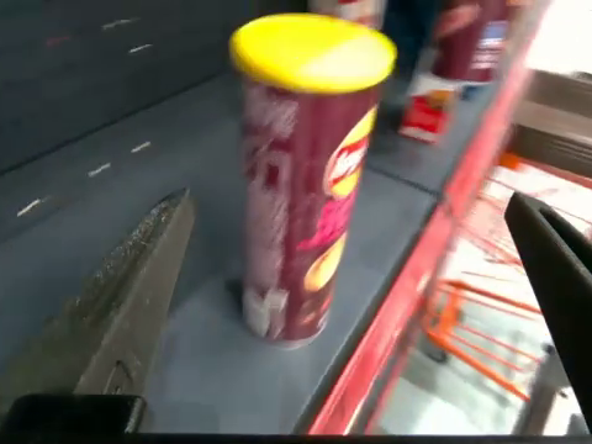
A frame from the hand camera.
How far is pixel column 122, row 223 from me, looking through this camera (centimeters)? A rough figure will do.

35 centimeters, roughly.

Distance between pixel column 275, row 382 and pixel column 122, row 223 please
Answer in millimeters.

approx 189 millimeters

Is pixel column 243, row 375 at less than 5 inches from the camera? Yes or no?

No.

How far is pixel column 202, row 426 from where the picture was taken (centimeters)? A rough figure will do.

Close to 24 centimeters.

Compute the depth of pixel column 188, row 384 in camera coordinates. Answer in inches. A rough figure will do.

I'd estimate 10 inches.

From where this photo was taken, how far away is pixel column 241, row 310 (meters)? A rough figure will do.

Roughly 0.29 meters from the viewpoint.

